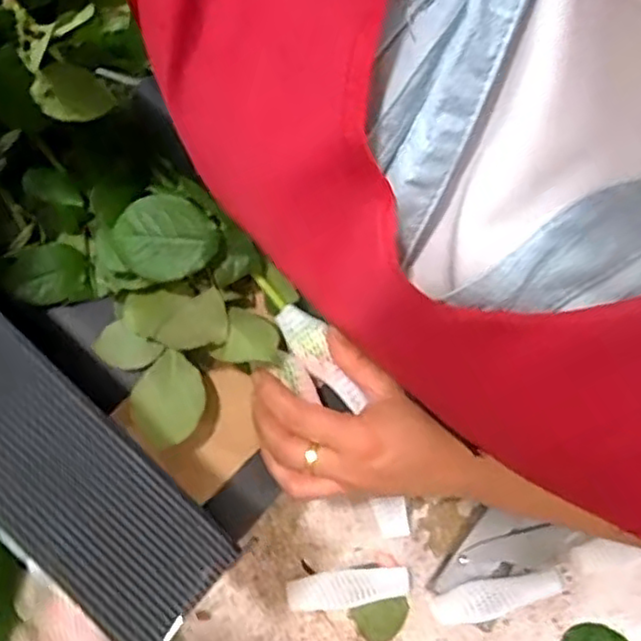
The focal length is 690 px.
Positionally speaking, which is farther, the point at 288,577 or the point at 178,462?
the point at 288,577

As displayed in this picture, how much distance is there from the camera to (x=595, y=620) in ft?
1.70

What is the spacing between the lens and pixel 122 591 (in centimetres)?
28.0

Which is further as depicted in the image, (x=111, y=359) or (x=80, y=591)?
(x=111, y=359)

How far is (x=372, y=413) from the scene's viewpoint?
0.39 meters

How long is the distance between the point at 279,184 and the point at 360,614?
0.36m

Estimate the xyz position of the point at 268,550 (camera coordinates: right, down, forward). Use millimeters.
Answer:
(-40, 171, 501)

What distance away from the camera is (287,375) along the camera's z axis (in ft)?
1.33

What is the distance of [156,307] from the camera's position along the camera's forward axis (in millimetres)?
408

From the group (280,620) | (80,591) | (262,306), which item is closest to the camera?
(80,591)

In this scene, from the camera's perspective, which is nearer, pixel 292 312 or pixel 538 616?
pixel 292 312

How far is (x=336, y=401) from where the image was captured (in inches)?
16.97

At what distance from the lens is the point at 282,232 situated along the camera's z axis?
10.10 inches

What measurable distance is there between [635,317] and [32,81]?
14.38 inches

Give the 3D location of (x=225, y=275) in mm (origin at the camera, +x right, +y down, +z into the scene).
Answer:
(-58, -26, 410)

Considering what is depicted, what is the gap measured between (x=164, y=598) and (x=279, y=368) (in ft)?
0.52

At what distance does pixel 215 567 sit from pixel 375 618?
0.24 metres

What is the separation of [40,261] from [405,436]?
24.8cm

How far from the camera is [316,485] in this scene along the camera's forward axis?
15.61 inches

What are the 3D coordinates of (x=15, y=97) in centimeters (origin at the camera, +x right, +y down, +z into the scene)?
(-18.7, -13.6, 40.8)

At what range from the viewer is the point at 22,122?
0.42 metres

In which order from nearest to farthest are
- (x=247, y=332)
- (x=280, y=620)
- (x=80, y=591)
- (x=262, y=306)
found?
1. (x=80, y=591)
2. (x=247, y=332)
3. (x=262, y=306)
4. (x=280, y=620)

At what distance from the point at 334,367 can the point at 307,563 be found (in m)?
0.17
